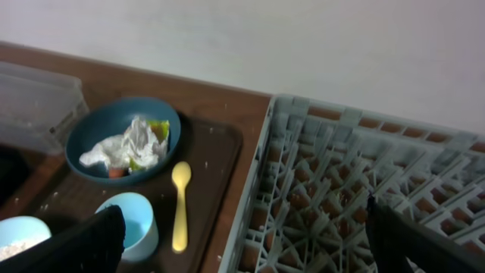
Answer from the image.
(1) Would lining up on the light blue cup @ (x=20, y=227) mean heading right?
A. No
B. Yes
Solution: A
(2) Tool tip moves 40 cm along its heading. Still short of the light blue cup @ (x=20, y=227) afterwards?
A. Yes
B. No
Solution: B
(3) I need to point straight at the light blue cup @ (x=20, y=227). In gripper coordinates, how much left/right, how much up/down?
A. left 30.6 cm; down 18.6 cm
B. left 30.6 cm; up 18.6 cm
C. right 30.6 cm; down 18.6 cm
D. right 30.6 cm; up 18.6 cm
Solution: A
